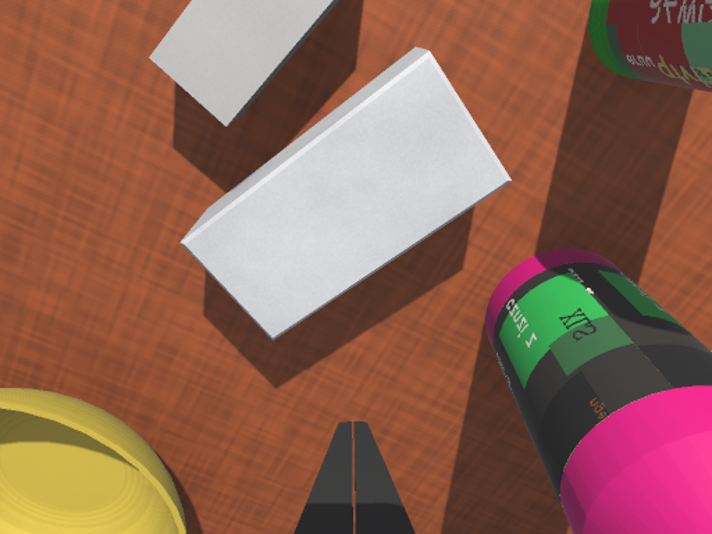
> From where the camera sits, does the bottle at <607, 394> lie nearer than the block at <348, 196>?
yes
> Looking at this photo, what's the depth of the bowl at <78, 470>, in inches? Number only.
11
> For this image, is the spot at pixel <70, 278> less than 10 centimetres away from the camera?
no
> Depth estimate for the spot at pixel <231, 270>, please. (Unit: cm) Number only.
18
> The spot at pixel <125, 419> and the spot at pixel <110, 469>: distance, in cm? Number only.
3
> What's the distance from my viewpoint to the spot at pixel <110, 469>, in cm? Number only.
27
